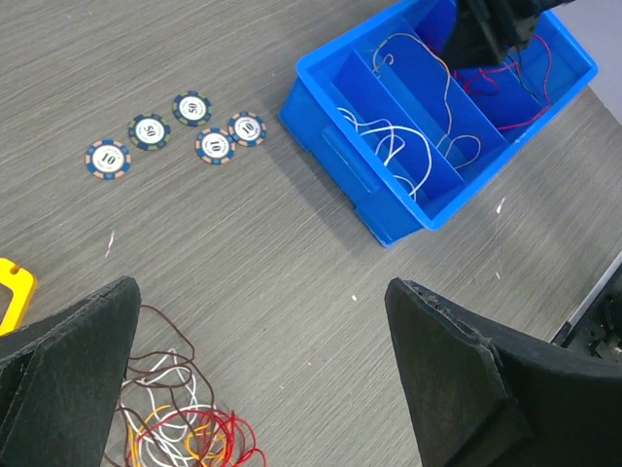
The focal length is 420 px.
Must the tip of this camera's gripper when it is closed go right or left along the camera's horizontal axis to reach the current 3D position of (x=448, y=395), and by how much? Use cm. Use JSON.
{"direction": "right", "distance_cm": 4.8}

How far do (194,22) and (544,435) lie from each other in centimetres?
49.7

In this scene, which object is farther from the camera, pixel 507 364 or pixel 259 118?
pixel 259 118

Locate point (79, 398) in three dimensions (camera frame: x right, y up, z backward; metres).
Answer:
(-0.055, -0.039, -0.095)

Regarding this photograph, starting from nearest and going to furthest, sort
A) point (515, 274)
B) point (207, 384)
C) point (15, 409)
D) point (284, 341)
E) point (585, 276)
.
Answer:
point (15, 409) < point (207, 384) < point (284, 341) < point (515, 274) < point (585, 276)

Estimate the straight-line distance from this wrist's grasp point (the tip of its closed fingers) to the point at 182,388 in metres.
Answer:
0.26

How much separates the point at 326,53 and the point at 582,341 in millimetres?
435

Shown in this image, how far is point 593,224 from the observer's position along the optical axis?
1.908 feet

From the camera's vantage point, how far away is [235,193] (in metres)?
0.42

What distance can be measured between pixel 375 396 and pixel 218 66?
14.94 inches

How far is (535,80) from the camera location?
0.58m

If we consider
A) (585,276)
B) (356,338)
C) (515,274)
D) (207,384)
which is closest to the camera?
(207,384)

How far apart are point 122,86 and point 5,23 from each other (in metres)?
0.12

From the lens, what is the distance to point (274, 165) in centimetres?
44.2

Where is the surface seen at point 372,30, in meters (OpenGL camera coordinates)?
(0.061, 0.205, -0.430)

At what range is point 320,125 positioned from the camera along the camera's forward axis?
1.338 ft

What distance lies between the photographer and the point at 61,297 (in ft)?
1.11

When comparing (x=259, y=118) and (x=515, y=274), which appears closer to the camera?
(x=259, y=118)

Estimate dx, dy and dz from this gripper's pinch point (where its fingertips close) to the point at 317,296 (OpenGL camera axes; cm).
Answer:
(2.1, -4.4, -27.2)

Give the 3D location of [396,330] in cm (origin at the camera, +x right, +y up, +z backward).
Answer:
(2.8, -3.2, -14.2)

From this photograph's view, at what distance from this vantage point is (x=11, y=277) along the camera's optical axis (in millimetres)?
316

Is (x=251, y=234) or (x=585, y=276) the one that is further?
(x=585, y=276)

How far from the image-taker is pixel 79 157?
37.5 cm

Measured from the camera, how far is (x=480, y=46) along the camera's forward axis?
1.442 feet

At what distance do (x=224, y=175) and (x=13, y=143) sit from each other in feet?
0.63

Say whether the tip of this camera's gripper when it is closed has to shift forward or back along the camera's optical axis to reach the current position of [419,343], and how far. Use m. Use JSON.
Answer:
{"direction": "back", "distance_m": 0.028}

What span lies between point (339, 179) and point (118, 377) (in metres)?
0.35
